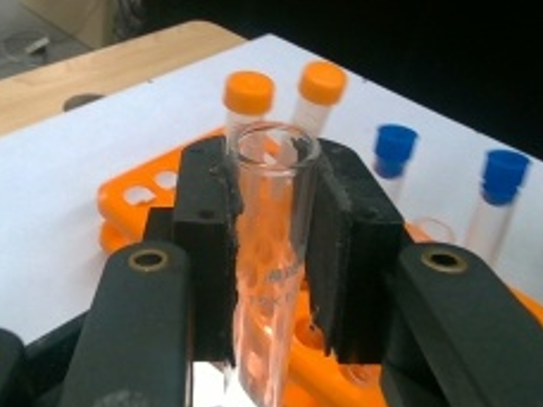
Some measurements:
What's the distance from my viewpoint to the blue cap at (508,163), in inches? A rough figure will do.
around 8 inches
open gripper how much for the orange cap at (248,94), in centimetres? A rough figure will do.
around 2 centimetres
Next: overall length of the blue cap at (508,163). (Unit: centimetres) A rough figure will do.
around 2 centimetres
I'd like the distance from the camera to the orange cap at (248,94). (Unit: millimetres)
around 216 millimetres
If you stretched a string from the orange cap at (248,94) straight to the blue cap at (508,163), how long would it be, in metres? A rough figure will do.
around 0.11 metres
